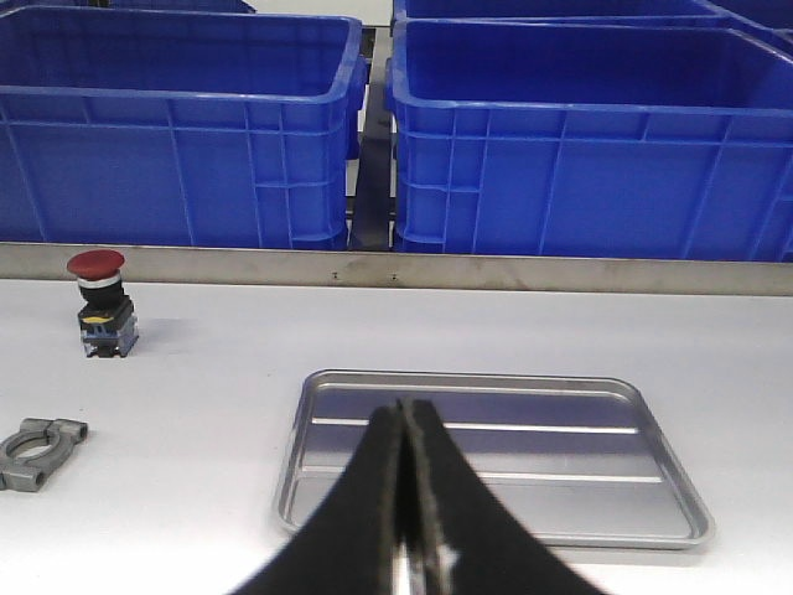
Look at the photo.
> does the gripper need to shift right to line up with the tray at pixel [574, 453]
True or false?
true
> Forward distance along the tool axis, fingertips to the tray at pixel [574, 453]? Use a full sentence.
The gripper's remaining advance to be level with the tray at pixel [574, 453] is 22.6 centimetres.
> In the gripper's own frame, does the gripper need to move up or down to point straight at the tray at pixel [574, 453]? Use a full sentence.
In the gripper's own frame, the vertical direction toward the tray at pixel [574, 453] is down.
